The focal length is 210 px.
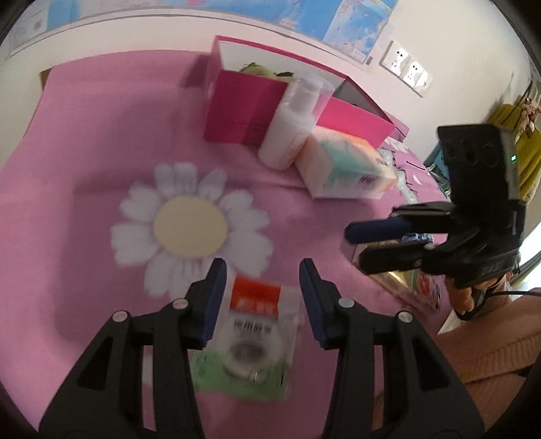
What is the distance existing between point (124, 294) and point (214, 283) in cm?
8.6

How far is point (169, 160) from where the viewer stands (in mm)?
205

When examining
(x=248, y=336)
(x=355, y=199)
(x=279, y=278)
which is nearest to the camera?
(x=248, y=336)

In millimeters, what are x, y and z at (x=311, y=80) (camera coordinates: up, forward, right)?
(128, 166, 47)

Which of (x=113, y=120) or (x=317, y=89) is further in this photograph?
(x=113, y=120)

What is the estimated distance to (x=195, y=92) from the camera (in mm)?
315

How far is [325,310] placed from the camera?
0.246 ft

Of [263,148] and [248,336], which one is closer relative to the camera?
[248,336]

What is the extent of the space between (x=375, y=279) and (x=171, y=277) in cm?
20.1

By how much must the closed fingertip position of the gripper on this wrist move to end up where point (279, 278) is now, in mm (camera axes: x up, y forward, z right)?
(-19, 36, 13)

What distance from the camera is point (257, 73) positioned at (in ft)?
0.86

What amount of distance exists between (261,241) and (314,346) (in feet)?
0.34

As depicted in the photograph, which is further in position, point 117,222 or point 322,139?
point 322,139

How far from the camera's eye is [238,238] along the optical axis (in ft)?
0.58

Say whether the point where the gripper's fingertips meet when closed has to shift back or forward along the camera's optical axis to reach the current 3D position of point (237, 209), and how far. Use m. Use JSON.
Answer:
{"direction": "forward", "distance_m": 0.065}

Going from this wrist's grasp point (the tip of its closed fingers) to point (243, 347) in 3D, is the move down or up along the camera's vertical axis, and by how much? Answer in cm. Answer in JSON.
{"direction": "down", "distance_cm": 5.8}

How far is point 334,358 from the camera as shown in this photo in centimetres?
13.5

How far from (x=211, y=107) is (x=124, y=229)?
0.15 meters

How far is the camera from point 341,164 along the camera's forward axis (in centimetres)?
19.9

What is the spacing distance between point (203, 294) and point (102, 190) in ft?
0.53

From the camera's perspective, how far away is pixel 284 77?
0.28 metres

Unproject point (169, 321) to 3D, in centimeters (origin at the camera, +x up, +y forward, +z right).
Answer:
(-4.1, 6.5, -3.5)

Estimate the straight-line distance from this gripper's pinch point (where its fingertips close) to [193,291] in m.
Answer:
0.05

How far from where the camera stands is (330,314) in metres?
0.07

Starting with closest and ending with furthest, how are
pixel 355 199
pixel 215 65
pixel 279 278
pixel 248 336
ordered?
1. pixel 248 336
2. pixel 279 278
3. pixel 215 65
4. pixel 355 199

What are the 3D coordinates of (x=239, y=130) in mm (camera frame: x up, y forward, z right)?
(99, 231, -28)

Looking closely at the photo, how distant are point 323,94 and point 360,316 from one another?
0.619ft
